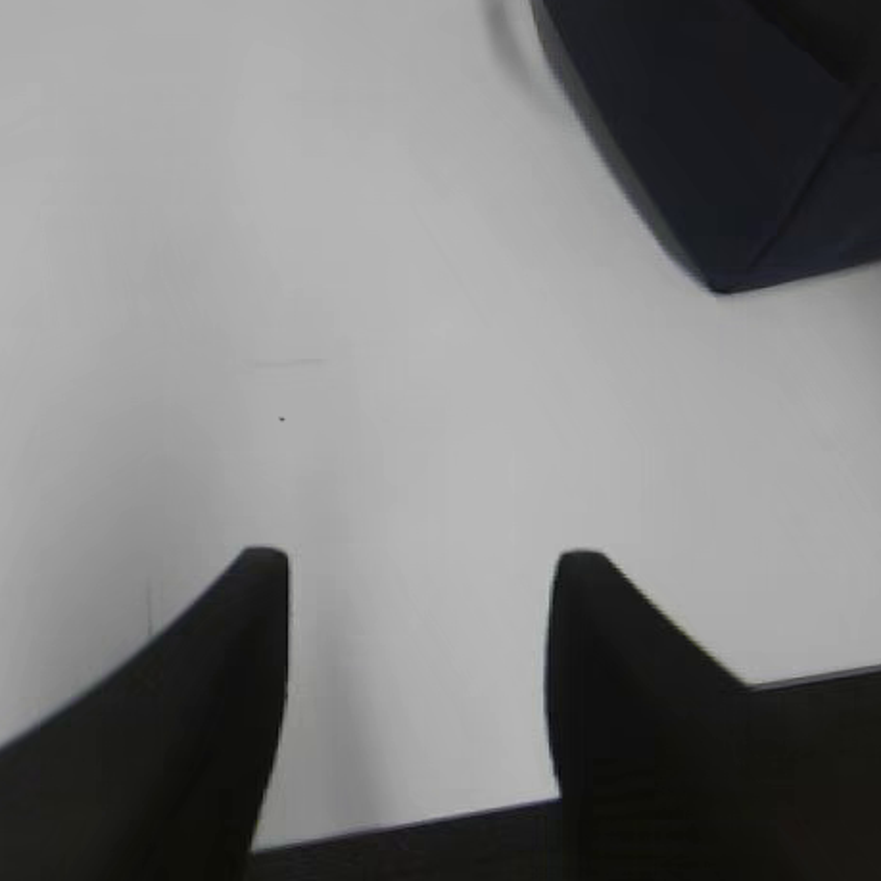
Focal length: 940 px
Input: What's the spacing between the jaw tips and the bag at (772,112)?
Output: 30.2cm
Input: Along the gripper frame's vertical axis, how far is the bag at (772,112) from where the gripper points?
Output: up 4.2cm
